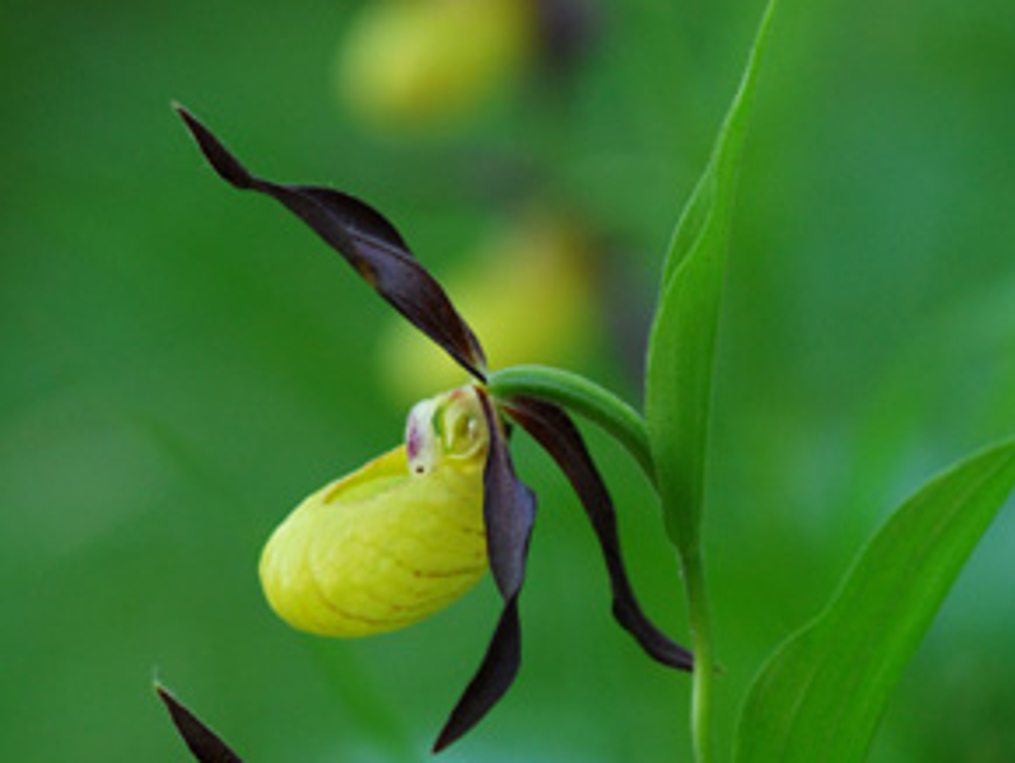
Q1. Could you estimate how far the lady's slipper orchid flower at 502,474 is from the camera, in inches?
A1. 14.3 inches

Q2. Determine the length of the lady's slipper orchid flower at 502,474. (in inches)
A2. 3.5 inches

